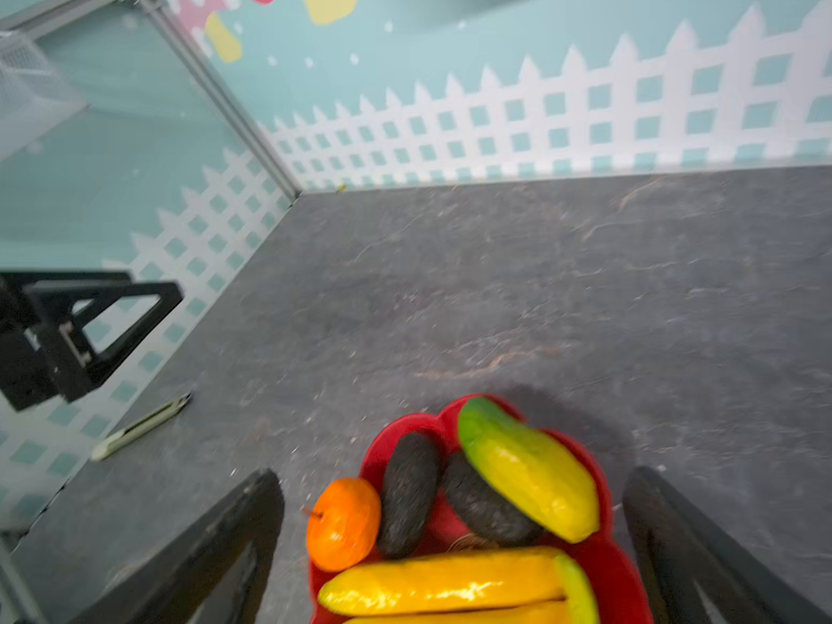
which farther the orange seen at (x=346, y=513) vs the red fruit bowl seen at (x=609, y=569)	orange
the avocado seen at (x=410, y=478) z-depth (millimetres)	304
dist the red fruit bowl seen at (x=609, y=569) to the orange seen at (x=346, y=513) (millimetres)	193
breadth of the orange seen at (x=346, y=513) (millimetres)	55
